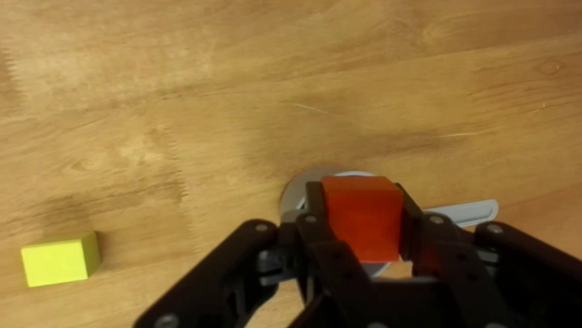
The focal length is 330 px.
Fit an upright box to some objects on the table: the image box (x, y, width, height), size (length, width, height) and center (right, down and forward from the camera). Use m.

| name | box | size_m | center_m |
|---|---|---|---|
| yellow cube | [21, 232, 79, 55] | [0.037, 0.029, 0.029] | [-0.153, 0.059, 0.228] |

